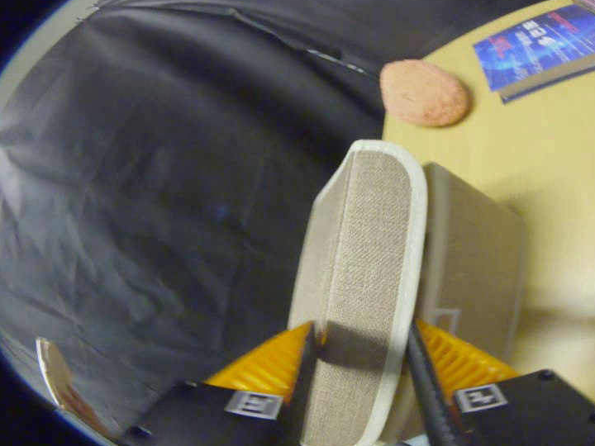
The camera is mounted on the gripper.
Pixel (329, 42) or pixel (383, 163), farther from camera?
pixel (329, 42)
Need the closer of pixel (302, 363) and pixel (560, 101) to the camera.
pixel (302, 363)
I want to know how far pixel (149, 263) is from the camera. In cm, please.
57.7 centimetres
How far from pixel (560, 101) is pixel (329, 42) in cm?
66.8 centimetres
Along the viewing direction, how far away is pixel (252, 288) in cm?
66.5 centimetres
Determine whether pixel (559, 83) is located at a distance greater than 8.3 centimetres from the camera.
yes
